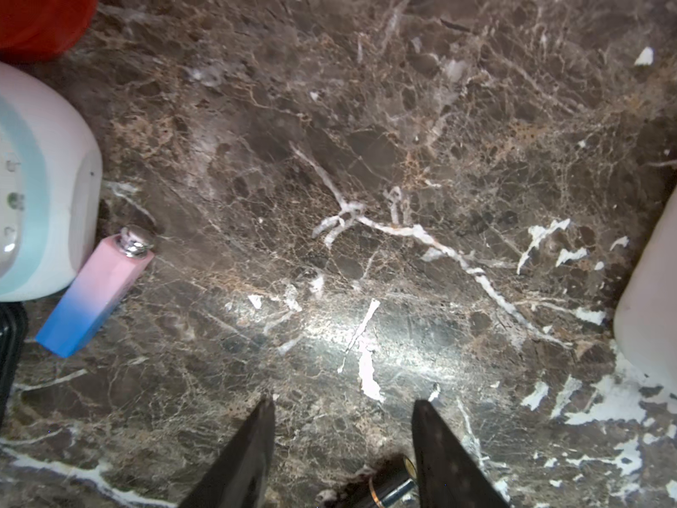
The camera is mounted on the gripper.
What's nearer the camera in this picture, the clock located at [34, 175] or the lipstick located at [381, 483]?
=> the clock
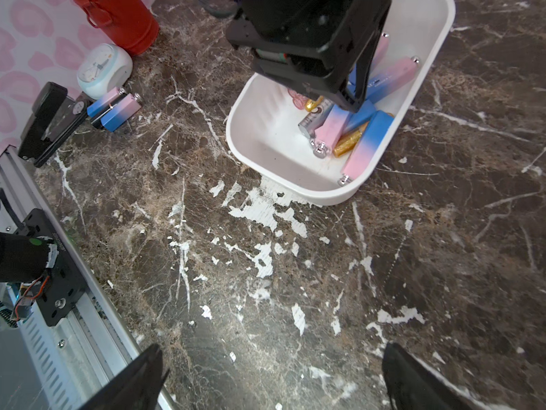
What's nearer the camera in this picture, the tabletop located at [301, 284] or pixel [16, 197]?
=> the tabletop located at [301, 284]
